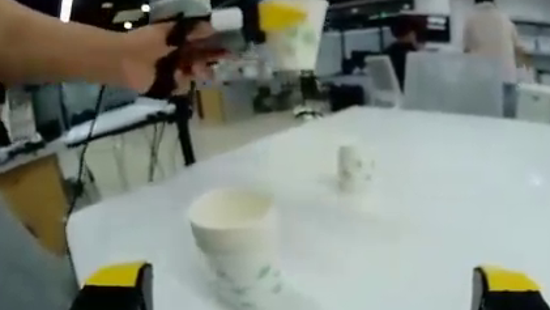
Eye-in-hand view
the smaller cup seen at (357, 165) how wide -> 6.0 centimeters.
please estimate depth for the smaller cup seen at (357, 165) -> 42.5 centimeters.
